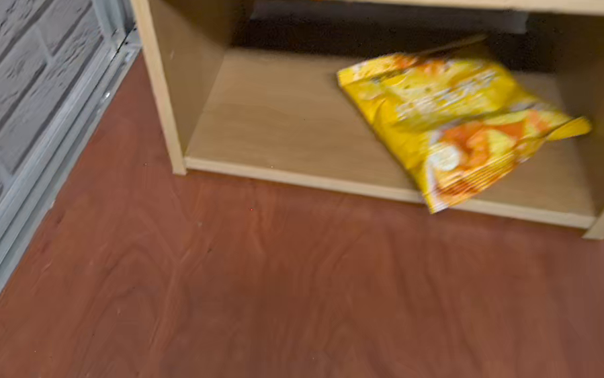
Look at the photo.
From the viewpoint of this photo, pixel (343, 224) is 368mm away.
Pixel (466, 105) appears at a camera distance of 390mm.
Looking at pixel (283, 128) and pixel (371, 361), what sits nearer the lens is pixel (371, 361).
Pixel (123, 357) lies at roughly 297mm from the camera.
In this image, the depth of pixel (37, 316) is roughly 313mm.
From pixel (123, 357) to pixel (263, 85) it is 257mm.
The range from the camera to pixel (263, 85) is 438mm.
